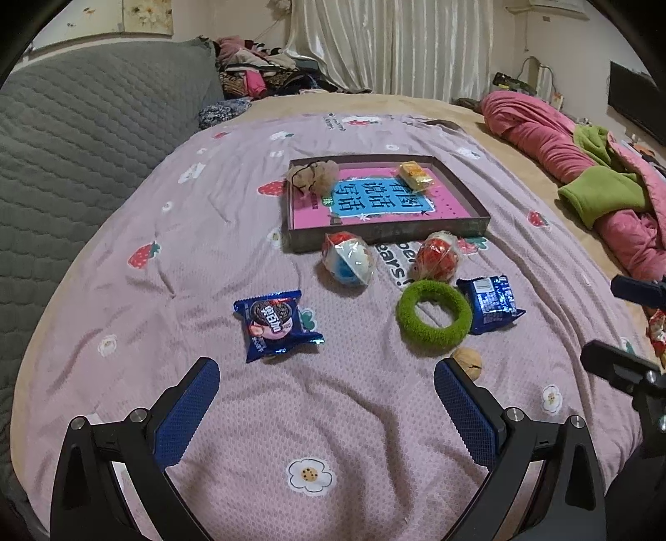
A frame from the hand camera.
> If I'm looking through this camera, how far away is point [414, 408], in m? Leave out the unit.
0.186
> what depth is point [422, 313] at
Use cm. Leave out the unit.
25.3
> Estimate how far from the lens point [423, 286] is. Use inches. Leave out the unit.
10.1
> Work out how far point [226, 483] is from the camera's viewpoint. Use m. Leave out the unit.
0.146
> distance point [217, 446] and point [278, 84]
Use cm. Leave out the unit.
199.0
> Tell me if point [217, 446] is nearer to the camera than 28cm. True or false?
true
